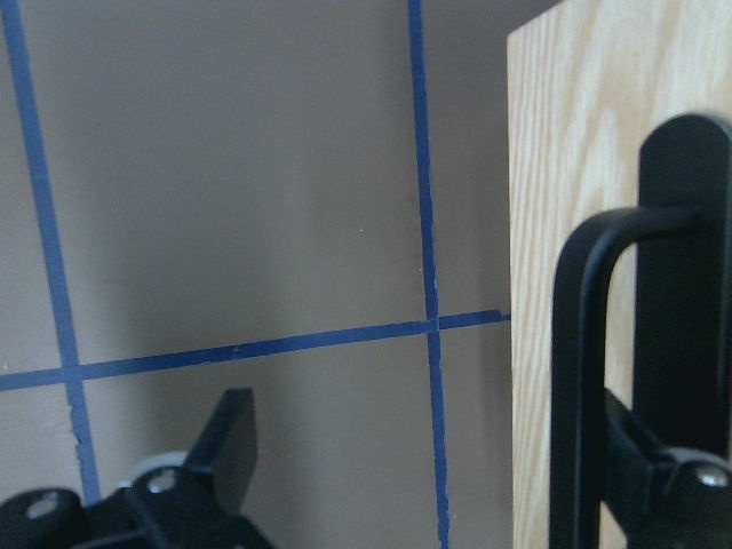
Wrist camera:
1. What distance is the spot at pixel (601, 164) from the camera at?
I'd estimate 7.7 inches.
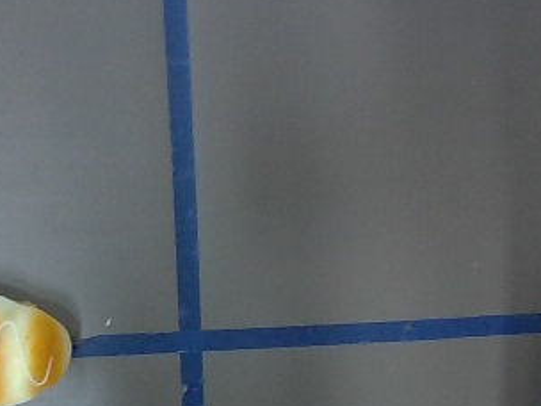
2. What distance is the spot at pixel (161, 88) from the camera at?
I'd estimate 14.1 inches.
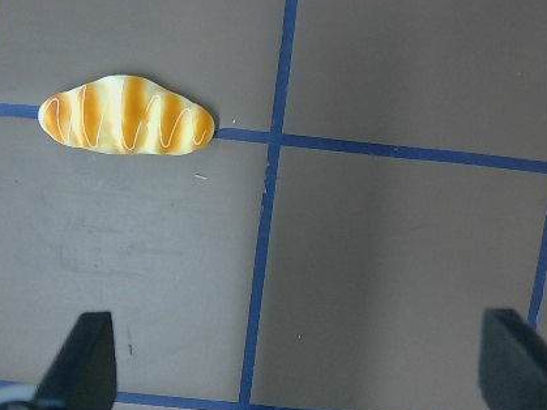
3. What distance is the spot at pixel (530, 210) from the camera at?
I'd estimate 20.5 inches.
